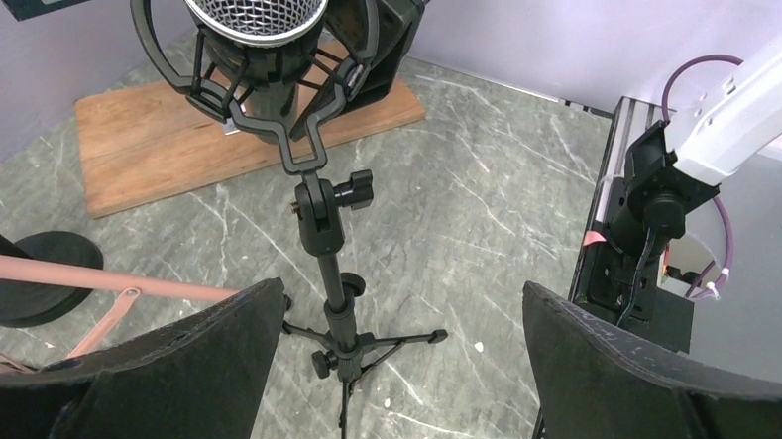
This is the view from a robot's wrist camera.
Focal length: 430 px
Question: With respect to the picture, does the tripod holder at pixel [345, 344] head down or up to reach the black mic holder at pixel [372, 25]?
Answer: up

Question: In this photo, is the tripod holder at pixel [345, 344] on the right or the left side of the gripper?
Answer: left

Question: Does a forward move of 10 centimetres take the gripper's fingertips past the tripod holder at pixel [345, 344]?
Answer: yes

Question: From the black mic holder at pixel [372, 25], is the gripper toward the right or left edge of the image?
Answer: right

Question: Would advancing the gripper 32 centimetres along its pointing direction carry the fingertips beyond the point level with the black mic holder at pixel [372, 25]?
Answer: yes

